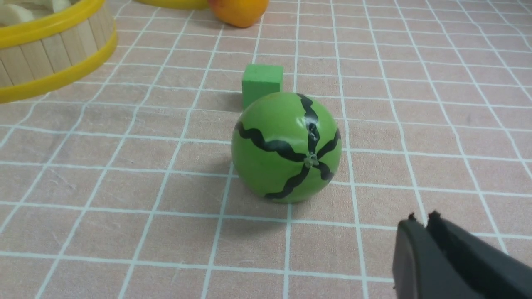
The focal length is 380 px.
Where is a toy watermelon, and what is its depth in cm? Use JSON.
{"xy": [285, 141], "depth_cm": 22.8}
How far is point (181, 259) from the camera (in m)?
0.24
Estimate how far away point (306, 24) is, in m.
0.51
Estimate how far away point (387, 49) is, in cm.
46.3
